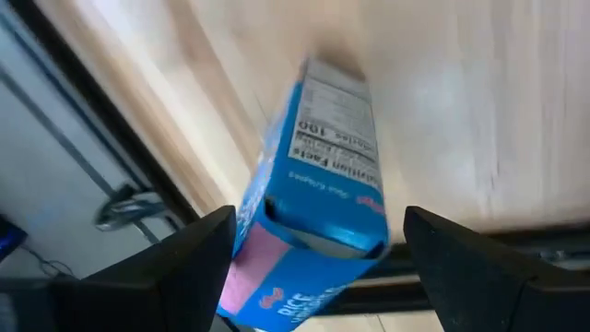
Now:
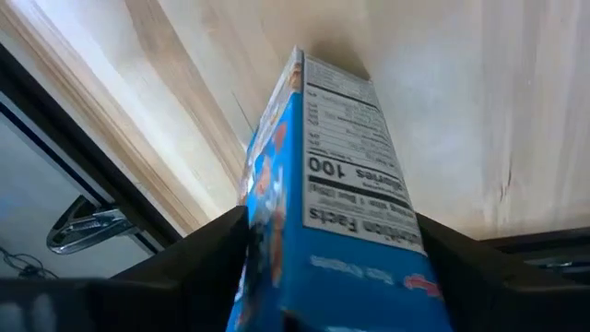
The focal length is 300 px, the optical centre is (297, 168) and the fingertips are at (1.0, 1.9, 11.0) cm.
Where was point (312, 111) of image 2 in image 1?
[309, 94]
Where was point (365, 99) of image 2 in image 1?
[360, 94]
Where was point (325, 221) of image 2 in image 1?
[304, 157]
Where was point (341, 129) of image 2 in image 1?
[330, 108]
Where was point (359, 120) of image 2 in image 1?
[347, 105]
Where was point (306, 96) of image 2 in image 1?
[306, 84]
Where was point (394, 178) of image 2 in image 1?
[366, 143]
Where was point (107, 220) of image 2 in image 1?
[144, 203]
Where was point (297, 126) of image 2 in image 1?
[295, 101]
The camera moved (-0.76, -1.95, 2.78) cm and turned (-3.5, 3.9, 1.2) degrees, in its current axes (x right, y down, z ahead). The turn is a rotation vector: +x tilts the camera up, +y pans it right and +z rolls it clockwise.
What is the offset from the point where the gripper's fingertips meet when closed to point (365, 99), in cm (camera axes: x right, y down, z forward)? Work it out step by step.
Match in image 1: (360, 94)
Lens distortion: small
With the camera's turn undone = (360, 94) rotated by (3.5, -3.9, -1.2) degrees = (338, 74)
Parallax in x = 338 - 365 = -27 px
Pixels from centre = 338 - 297 = 41 px
Depth = (focal length · move right - pixels from centre · move ahead) / parallax = (300 · (-0.76) - 41 · 2.78) / (-27) = (-228 - 113.98) / (-27) = -341.98 / (-27) = 12.7 cm
Right of the camera = (x - centre x) · depth / focal length = (365 - 297) · 12.7 / 300 = 2.9 cm
Down from the camera = (y - centre y) · depth / focal length = (99 - 168) · 12.7 / 300 = -2.9 cm
Offset = (right, down, depth) - fingertips = (2.9, -2.9, 12.7) - (1.0, 1.9, 11.0) = (1.9, -4.8, 1.7) cm
Would closing now pinch that exact spot? no
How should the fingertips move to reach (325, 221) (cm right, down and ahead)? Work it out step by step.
Match in image 1: (304, 157)
Lens distortion: small
With the camera's turn undone = (304, 157) rotated by (3.5, -3.9, -1.2) degrees = (283, 139)
Parallax in y = 139 - 221 = -82 px
Pixels from centre = 139 - 168 = -29 px
Depth = (focal length · move down - pixels from centre · move ahead) / parallax = (300 · (-1.95) - (-29) · 2.78) / (-82) = (-585 - (-80.62)) / (-82) = -504.38 / (-82) = 6.2 cm
Right of the camera = (x - centre x) · depth / focal length = (325 - 297) · 6.2 / 300 = 0.6 cm
Down from the camera = (y - centre y) · depth / focal length = (221 - 168) · 6.2 / 300 = 1.1 cm
Offset = (right, down, depth) - fingertips = (0.6, 1.1, 6.2) - (1.0, 1.9, 11.0) = (-0.4, -0.8, -4.8) cm
Would closing now pinch that exact spot? no
